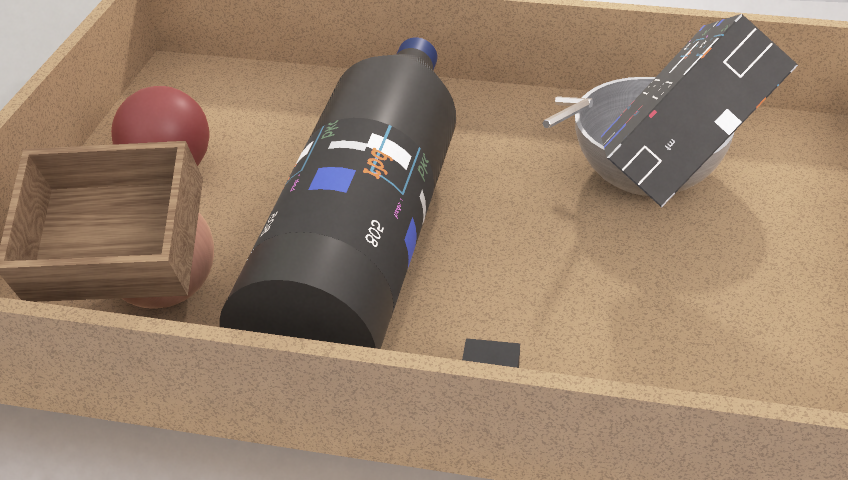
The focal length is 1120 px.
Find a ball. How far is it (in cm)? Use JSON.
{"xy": [162, 120], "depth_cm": 75.4}
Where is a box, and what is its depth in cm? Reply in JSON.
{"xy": [695, 105], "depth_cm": 54.7}
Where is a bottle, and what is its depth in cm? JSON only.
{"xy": [351, 207], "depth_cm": 63.0}
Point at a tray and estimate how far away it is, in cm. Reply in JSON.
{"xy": [102, 222], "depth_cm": 65.1}
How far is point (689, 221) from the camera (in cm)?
75.2
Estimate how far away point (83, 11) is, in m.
1.006
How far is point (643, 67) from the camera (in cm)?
85.9
